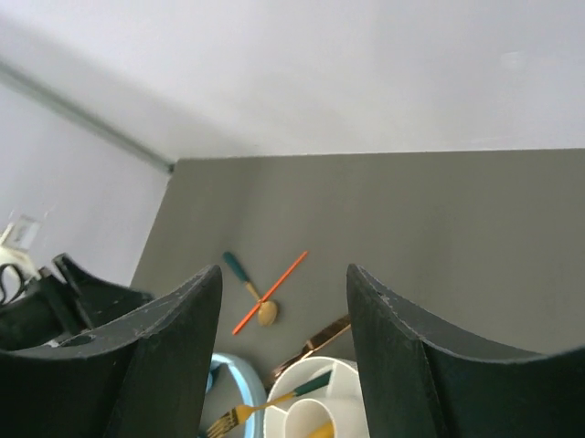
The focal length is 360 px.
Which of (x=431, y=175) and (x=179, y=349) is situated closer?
(x=179, y=349)

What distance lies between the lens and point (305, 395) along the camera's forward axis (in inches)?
16.90

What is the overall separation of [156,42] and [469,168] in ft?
1.489

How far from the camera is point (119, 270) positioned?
2.853 ft

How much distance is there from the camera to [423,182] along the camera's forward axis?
1.705 ft

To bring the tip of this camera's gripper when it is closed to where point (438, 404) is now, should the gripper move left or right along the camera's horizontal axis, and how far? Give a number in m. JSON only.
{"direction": "right", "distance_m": 0.029}

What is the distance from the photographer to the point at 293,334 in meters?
0.545

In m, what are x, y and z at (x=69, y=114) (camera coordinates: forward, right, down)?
(0.733, -0.461, -0.223)

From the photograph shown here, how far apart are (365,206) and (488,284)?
0.669 ft

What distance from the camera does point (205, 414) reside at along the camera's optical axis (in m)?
0.578

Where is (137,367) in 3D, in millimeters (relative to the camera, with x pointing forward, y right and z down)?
(66, -29, 27)

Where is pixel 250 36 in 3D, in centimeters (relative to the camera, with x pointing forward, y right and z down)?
(41.0, -4.8, -21.5)

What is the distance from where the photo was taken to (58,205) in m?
0.746

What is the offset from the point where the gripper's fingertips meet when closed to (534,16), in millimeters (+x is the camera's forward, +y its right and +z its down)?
(148, 206, -192)

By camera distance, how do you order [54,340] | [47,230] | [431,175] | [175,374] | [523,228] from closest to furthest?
1. [175,374]
2. [54,340]
3. [523,228]
4. [431,175]
5. [47,230]

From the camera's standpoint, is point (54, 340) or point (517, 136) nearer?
point (54, 340)

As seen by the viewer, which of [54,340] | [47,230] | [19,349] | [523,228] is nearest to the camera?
[19,349]

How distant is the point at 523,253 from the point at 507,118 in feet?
0.530

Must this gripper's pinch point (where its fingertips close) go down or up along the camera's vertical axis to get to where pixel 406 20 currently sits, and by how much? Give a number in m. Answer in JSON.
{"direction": "up", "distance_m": 0.210}

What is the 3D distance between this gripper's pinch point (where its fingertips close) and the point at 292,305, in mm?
430

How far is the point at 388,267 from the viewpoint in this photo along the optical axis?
19.77 inches

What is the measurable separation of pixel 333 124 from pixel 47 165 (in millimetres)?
589

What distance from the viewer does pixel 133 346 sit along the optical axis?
0.068m

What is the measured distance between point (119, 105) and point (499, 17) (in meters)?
0.650

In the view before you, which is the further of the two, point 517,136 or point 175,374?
point 517,136

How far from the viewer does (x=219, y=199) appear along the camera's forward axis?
29.36 inches

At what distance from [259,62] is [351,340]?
390 mm
